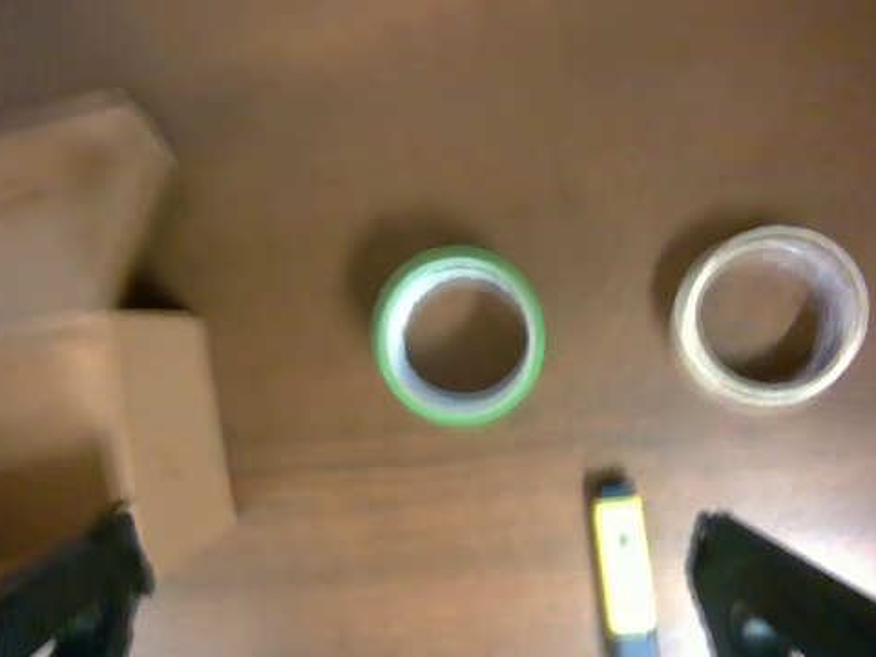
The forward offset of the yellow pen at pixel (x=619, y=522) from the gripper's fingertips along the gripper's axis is 19.1 centimeters.
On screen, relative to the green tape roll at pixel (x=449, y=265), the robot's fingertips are lower.
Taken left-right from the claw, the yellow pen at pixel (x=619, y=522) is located 11.2 centimeters right.
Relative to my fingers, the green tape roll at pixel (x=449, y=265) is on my right.
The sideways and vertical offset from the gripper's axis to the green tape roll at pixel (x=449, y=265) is 1.4 centimeters right and 3.6 centimeters down.
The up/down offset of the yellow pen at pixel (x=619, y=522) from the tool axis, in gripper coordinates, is 17.2 centimeters down.
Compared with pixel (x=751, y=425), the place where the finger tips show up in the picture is lower.
